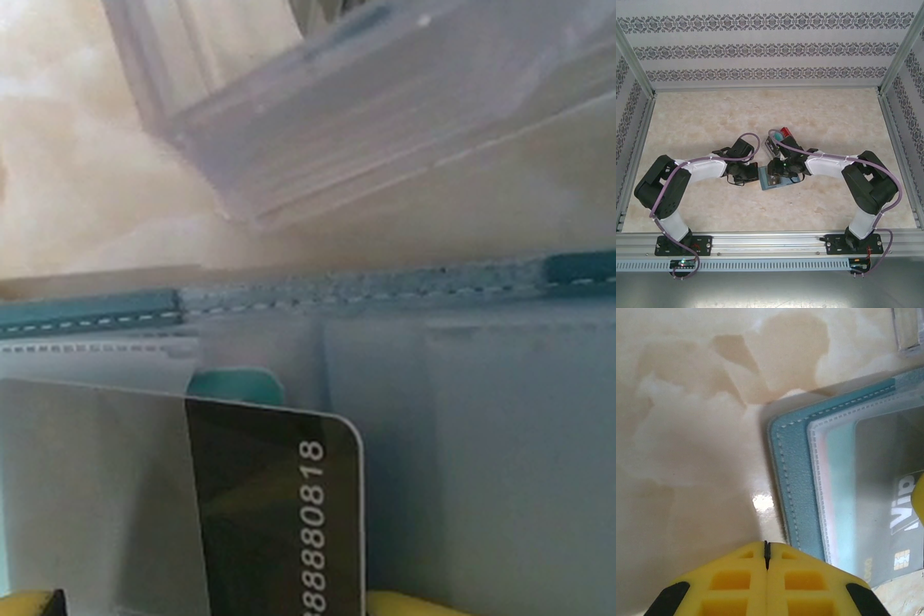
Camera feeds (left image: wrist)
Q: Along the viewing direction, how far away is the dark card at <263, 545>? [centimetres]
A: Approximately 8.6 centimetres
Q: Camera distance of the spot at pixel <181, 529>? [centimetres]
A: Approximately 9.3 centimetres
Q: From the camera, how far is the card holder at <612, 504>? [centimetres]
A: Approximately 8.9 centimetres
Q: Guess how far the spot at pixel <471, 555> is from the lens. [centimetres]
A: Approximately 9.5 centimetres
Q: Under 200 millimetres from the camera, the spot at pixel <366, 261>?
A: Yes
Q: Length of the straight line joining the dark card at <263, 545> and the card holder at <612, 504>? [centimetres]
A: Approximately 3.7 centimetres
